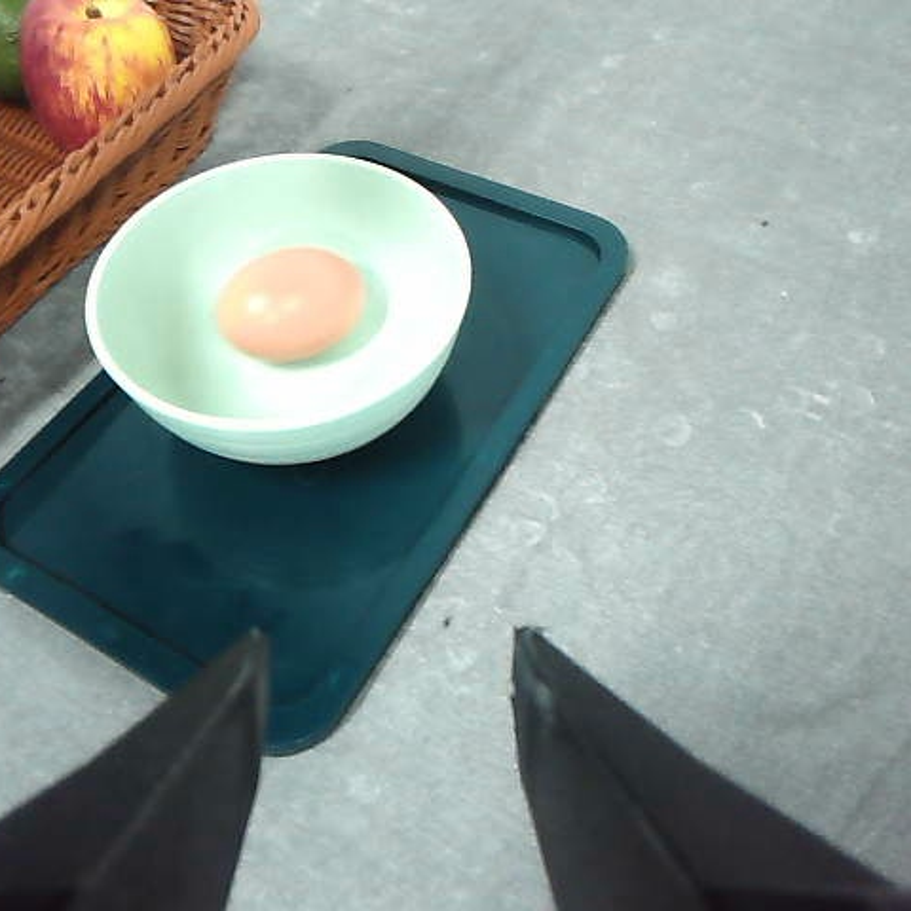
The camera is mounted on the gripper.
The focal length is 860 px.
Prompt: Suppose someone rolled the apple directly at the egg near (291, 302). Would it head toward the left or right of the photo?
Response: right

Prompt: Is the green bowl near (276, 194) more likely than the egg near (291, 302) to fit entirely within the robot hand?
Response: no

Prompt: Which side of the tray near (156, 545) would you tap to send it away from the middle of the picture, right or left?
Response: right

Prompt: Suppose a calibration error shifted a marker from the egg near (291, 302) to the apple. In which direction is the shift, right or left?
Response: left

